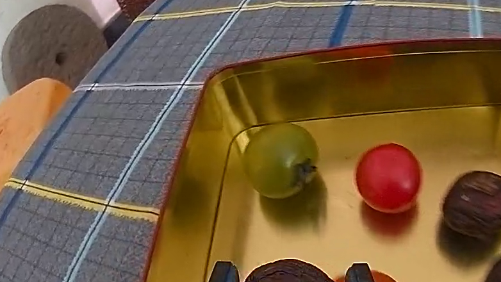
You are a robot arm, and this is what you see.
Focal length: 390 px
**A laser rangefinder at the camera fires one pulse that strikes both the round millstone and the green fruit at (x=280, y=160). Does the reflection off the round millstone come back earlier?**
No

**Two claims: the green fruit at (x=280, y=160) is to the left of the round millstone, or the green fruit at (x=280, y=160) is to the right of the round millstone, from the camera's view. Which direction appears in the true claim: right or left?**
Right

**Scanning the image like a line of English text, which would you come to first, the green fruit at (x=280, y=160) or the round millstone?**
The round millstone

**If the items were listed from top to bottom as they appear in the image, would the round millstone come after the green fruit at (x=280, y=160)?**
No

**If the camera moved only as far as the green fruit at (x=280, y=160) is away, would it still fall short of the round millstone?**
Yes

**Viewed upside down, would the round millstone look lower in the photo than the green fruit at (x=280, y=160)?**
Yes

